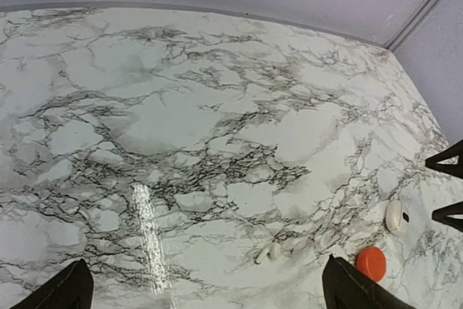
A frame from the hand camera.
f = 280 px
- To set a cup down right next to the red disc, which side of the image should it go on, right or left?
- right
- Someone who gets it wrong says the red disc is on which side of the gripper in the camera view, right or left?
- left
